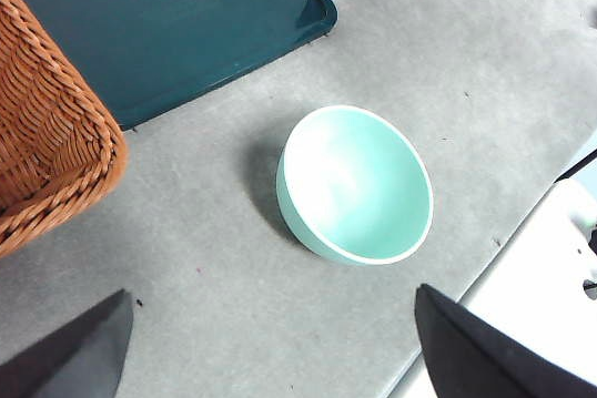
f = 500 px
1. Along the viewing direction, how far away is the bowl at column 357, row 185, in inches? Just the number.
16.6
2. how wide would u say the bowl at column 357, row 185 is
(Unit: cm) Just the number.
11.9
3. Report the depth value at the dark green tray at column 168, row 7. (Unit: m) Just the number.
0.410
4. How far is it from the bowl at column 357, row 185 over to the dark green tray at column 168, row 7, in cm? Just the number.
21.4
